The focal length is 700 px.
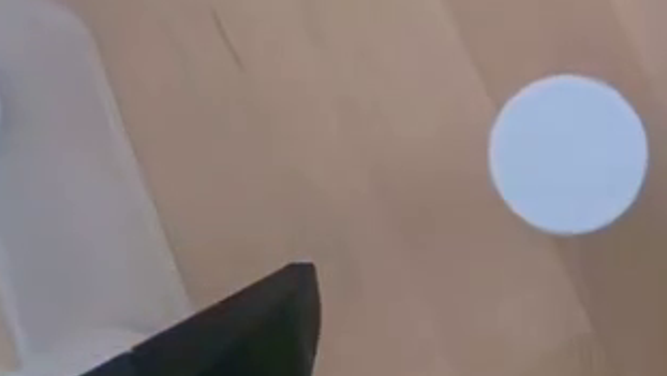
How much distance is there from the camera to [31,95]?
0.27 metres

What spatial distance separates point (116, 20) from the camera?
0.839 ft

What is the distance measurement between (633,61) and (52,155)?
20.4cm

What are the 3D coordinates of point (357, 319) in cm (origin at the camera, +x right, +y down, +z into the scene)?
(0.9, 4.4, 23.8)

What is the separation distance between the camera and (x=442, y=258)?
8.89 inches

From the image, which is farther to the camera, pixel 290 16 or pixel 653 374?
pixel 290 16

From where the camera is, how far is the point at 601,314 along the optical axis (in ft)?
0.69

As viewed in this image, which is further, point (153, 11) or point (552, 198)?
point (153, 11)

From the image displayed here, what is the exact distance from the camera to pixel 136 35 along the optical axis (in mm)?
254

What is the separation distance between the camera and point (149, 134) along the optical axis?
0.841ft

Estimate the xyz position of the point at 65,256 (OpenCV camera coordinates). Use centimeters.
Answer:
(-9.4, 2.4, 27.3)

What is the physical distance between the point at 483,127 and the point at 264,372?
0.15 m

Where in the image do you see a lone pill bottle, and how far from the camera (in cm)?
(571, 153), 14.7 cm

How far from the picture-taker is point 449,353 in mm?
229

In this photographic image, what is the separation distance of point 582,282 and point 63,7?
0.20 m

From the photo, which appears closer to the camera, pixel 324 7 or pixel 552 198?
pixel 552 198

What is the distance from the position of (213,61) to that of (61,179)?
0.238ft

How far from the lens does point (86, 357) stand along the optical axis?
0.27m
